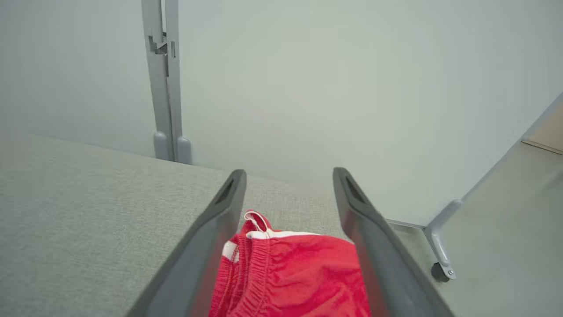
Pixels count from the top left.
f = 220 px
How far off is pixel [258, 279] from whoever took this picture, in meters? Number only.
0.224
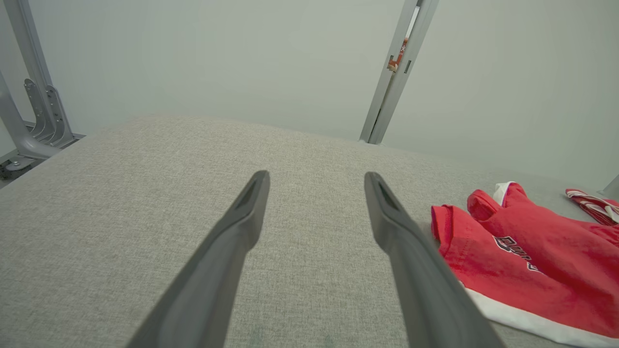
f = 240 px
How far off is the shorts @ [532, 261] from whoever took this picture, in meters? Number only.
0.220
